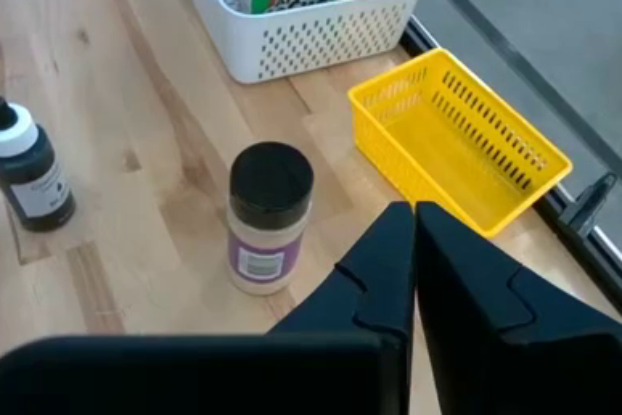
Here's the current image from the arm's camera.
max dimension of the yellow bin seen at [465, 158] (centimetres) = 16.0
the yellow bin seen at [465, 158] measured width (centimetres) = 11.4
